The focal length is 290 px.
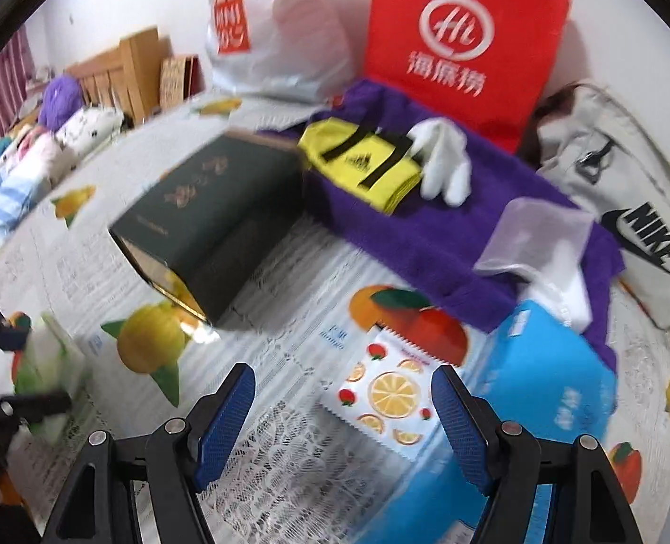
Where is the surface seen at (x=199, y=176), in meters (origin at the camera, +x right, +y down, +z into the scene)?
(-0.083, -0.060, 0.159)

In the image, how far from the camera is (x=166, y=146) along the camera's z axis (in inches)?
11.67

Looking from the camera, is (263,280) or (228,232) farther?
(263,280)

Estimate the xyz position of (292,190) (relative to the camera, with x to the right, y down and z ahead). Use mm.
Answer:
(-28, -55, 190)

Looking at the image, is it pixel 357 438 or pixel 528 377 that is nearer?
pixel 528 377

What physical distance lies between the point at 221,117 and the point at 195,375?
0.339 metres

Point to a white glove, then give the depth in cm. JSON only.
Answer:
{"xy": [446, 160], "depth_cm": 21.9}

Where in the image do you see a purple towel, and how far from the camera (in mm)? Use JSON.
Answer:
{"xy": [413, 236], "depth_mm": 175}

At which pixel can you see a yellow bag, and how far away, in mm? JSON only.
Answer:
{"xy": [361, 165], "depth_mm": 239}

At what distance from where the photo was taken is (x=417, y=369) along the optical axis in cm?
16.3

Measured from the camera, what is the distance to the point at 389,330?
0.584 ft

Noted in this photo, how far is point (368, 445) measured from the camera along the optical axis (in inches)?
5.39

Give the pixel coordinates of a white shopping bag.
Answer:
(281, 42)

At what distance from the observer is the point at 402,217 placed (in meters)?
0.230

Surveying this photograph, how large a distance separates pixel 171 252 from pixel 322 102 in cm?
33.4

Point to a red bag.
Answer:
[461,52]

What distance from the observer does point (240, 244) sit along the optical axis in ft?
0.525

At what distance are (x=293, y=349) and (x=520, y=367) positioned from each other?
0.125m

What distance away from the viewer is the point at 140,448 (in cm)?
5.9

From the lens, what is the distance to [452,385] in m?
0.092

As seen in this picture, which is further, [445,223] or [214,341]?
[445,223]

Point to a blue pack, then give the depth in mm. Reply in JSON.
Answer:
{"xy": [546, 387], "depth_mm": 100}

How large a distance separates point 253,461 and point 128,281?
0.161 metres
